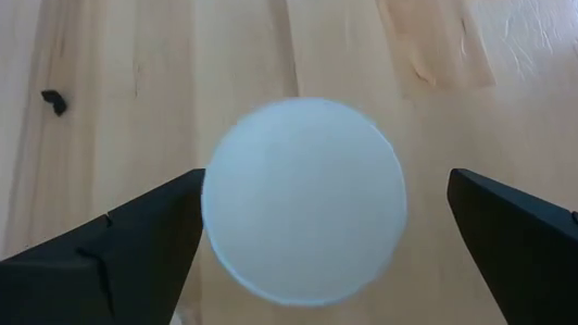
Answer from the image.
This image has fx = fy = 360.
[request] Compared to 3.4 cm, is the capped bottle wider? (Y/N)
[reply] Y
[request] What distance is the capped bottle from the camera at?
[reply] 8.0 cm
